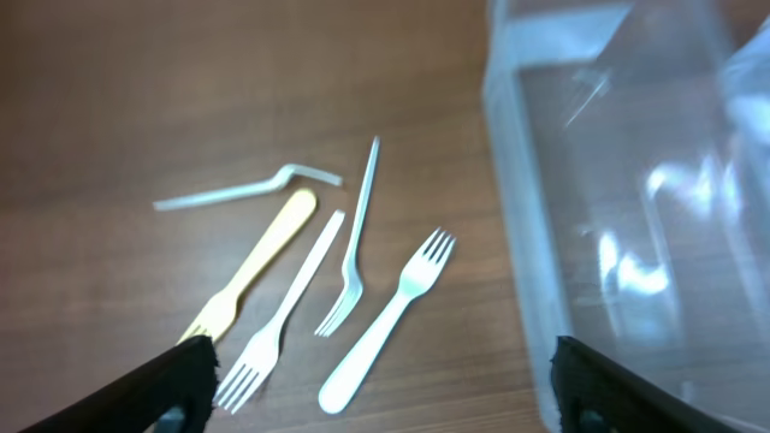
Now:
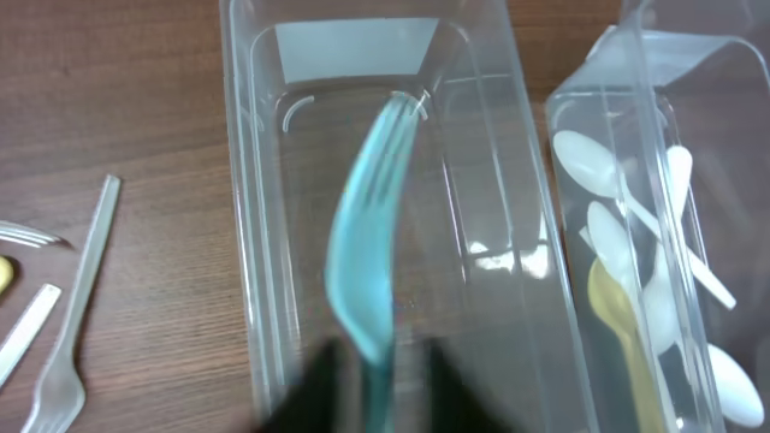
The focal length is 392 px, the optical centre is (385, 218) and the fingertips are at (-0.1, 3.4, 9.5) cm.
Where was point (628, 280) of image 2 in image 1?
out of view
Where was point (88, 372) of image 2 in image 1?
[365, 273]
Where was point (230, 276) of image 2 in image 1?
[469, 212]
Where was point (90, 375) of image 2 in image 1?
[366, 275]
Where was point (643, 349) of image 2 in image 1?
out of view
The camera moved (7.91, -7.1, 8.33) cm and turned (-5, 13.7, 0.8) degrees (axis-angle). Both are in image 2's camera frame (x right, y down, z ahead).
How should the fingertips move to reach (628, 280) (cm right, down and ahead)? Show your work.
Match in image 1: out of view, so can't triangulate
Estimated depth ≈ 27.2 cm
Right of the camera ≈ 17.0 cm
Down from the camera ≈ 4.4 cm
Offset = (right, down, depth) − fingertips = (17.0, 4.4, 27.2) − (-0.1, 3.4, 9.5) = (17.1, 1.0, 17.7) cm
Between the fingers? no
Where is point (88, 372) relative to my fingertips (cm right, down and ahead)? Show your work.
Match in image 1: (365, 273)
Lens distortion: small
Corrected for the turn = (365, 273) rotated by (5, -13.7, -0.8) degrees = (269, 241)
Disparity in x = 269 − 88 = 181 px
Pixels from centre = 269 − 385 = -116 px
Depth = (focal length × move right − pixels from centre × move ahead) / disparity = (392 × 7.91 − (-116) × 8.33) / 181 = (3100.72 − (-966.28)) / 181 = 4067 / 181 = 22.5 cm
Right of the camera ≈ -17.3 cm
Down from the camera ≈ 9.0 cm
Offset = (right, down, depth) − fingertips = (-17.3, 9.0, 22.5) − (-0.1, 3.4, 9.5) = (-17.2, 5.6, 13.0) cm
Between the fingers? no
